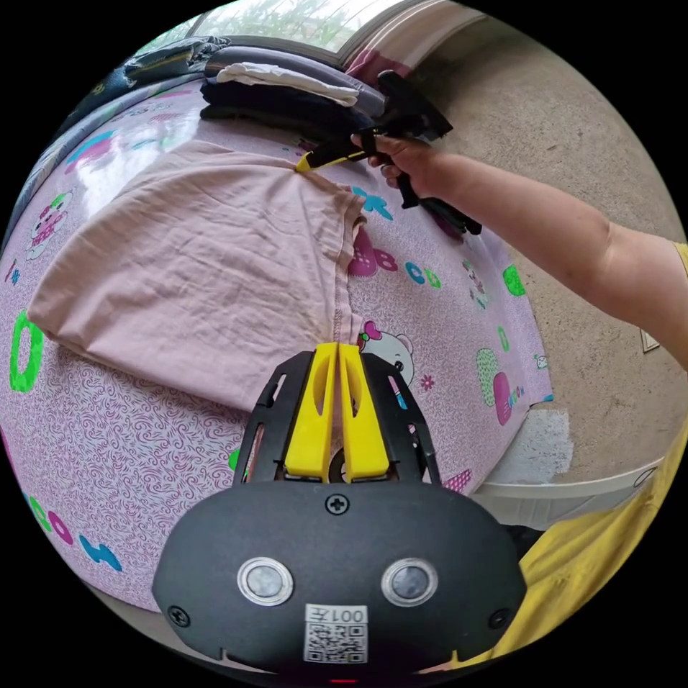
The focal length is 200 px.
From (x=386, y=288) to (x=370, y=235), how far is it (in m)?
0.09

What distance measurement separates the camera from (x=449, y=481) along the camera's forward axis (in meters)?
0.21

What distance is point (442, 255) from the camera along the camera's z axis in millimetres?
392

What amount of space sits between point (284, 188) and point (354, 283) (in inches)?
6.25

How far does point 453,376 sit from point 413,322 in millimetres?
103

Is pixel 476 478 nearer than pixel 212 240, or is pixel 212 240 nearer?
pixel 212 240

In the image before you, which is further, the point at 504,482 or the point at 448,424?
the point at 504,482

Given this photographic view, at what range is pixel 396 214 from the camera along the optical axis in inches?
13.73

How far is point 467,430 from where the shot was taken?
25.6 cm

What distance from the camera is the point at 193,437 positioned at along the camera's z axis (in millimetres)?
105

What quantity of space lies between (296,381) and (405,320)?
190mm

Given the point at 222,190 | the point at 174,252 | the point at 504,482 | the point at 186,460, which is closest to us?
the point at 186,460

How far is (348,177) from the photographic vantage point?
31.4 cm

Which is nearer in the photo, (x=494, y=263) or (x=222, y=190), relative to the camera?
(x=222, y=190)

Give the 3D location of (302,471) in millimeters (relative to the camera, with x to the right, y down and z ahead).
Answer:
(-14, 43, 59)

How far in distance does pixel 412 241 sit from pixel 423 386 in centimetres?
26.8

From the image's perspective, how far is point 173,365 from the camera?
11.0 centimetres

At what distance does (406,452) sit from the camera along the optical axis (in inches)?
2.57

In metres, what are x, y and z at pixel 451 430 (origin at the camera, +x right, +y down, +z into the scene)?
(0.145, 0.115, 0.235)

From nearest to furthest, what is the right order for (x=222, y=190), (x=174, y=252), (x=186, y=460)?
(x=186, y=460), (x=174, y=252), (x=222, y=190)

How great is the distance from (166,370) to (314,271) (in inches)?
5.97

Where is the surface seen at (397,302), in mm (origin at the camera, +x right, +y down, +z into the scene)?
(68, -53, 250)

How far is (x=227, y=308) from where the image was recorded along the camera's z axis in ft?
0.47
